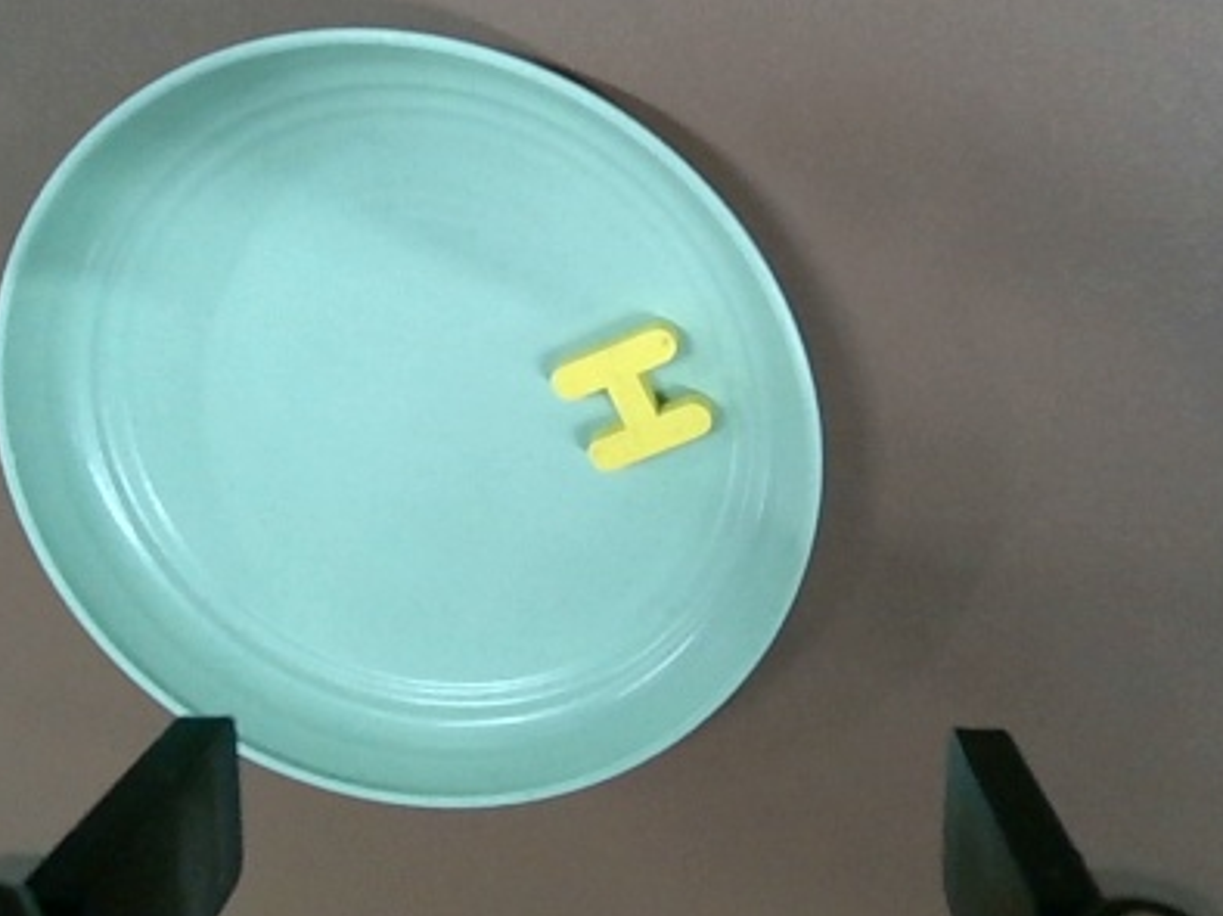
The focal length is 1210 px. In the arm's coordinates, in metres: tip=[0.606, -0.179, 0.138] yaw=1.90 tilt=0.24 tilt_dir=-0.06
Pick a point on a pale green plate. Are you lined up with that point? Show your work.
Pale green plate: pixel (290, 380)
Where the gripper would land: (676, 426)
Offset right in the image ≈ -0.098 m
Offset up in the image ≈ 0.007 m
Image right, in the arm's axes = (cos(yaw), sin(yaw)) = (cos(1.90), sin(1.90)) = (-0.323, 0.946)
Image up, in the arm's axes = (-sin(yaw), cos(yaw)) = (-0.946, -0.323)
Move = offset right * image right + offset up * image up = -0.098 * (-0.323, 0.946) + 0.007 * (-0.946, -0.323) = (0.025, -0.095) m
New position = tip + move = (0.606, -0.179) + (0.025, -0.095) = (0.631, -0.274) m
Length of the move = sqrt(0.025^2 + (-0.095)^2) = 0.098 m
Lined up (within 0.02 m)? 0.098 >= 0.02, so no
